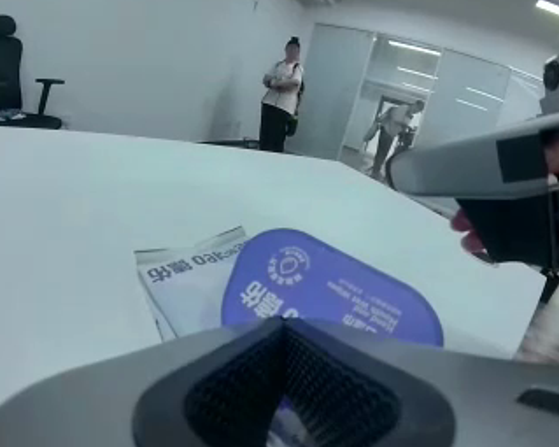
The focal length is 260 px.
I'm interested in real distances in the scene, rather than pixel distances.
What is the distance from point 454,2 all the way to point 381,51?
1.409 metres

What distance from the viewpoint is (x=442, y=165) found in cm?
11.3

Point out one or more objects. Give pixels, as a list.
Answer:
- lid [332,288]

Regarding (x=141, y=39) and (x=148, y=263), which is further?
(x=141, y=39)

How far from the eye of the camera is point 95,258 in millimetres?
180

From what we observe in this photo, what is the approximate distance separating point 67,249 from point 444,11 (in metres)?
4.886

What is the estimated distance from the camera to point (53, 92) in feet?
5.133

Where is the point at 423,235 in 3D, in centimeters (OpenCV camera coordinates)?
(23.2, 2.3, 39.8)

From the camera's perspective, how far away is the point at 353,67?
3762 millimetres

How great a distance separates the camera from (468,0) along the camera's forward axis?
2.584m

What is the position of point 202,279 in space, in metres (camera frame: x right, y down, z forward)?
(-0.051, 0.038, 0.171)

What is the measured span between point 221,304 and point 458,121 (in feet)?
14.440

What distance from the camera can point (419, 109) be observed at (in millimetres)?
3554

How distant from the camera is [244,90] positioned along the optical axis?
3507 mm

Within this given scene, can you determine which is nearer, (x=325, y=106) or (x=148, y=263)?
(x=148, y=263)

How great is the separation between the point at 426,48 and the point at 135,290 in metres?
4.604

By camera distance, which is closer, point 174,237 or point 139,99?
point 174,237

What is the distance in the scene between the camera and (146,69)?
2166 mm
